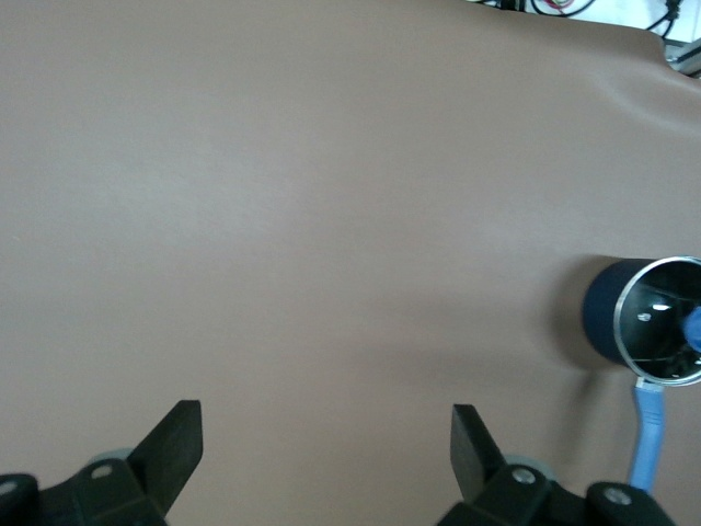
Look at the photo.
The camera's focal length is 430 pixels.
Work out how far the pot at (646, 322) is from the spot at (588, 437). (Unit: cm) A rough figure will do.
Answer: roughly 20 cm
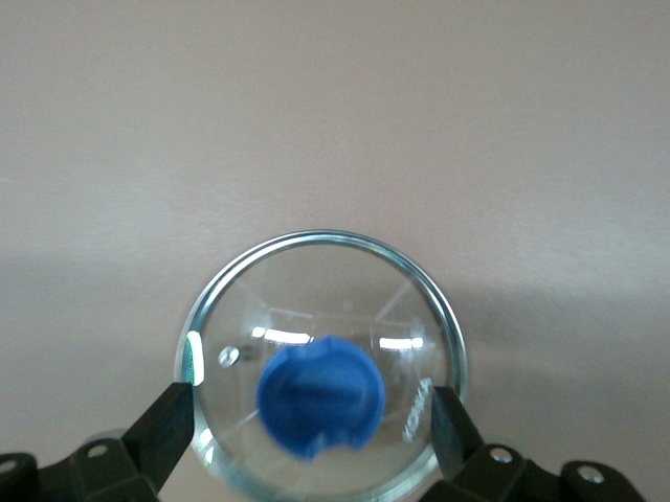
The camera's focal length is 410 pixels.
Work out how far the spot at (516, 323) is from the spot at (624, 390). (Unit: cm) A rough figure will do.
Answer: roughly 8 cm
